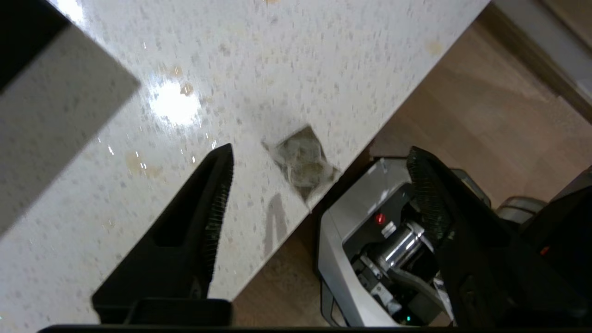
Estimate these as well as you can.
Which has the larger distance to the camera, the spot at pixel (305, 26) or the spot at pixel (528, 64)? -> the spot at pixel (528, 64)
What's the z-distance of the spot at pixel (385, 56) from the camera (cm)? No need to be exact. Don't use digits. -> twenty-one centimetres
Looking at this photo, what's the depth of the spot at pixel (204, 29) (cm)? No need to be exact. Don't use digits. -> twenty centimetres
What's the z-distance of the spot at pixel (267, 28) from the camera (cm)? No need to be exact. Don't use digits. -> twenty-one centimetres
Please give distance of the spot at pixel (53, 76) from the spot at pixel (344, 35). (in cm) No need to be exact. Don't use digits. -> nineteen centimetres
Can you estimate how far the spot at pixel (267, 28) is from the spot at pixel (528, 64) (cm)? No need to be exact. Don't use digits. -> one hundred thirty-five centimetres
